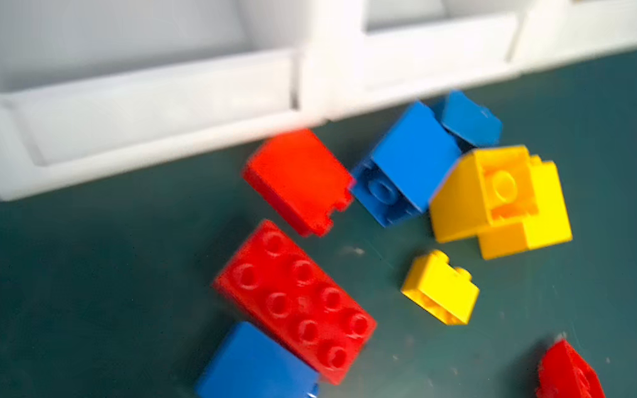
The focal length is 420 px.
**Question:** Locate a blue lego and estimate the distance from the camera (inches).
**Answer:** column 255, row 381, 6.2 inches

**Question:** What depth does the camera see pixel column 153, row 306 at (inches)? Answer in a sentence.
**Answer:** The distance from the camera to pixel column 153, row 306 is 6.5 inches.

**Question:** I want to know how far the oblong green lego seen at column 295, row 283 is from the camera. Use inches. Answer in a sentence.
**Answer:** I don't see an oblong green lego.

